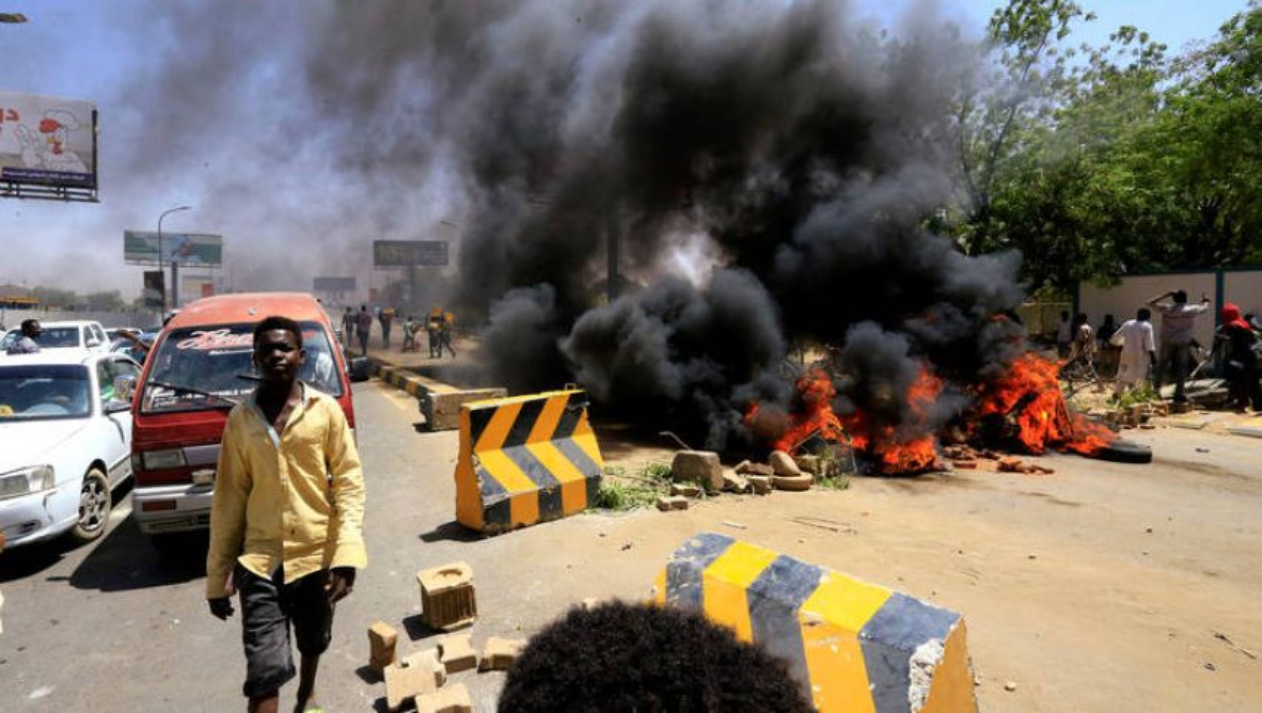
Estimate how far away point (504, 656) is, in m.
3.275
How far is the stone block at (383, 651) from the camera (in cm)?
329.9
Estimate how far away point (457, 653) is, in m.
3.279
